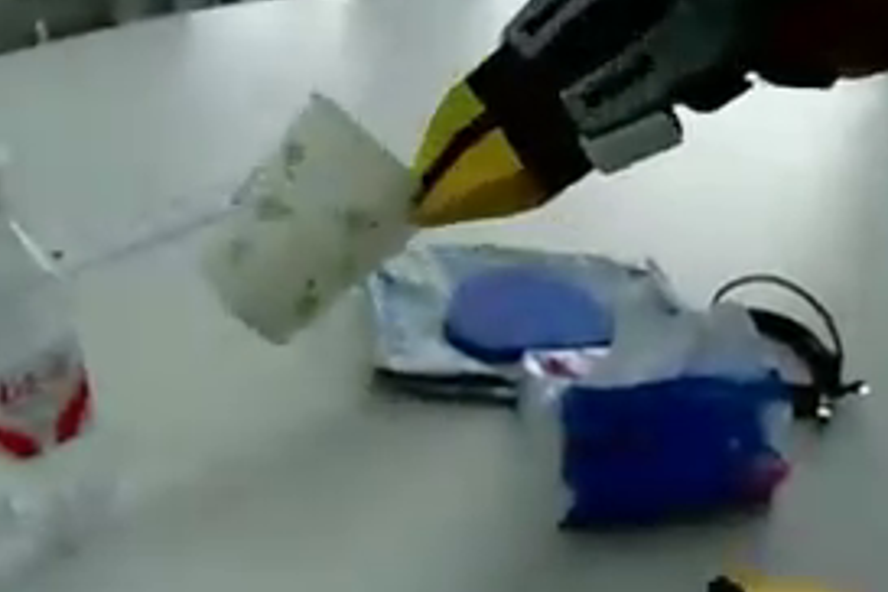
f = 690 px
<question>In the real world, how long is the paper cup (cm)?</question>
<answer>9.0 cm</answer>
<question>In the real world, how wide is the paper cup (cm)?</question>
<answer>6.0 cm</answer>
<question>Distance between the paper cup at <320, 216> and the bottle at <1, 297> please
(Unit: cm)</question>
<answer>12.2 cm</answer>
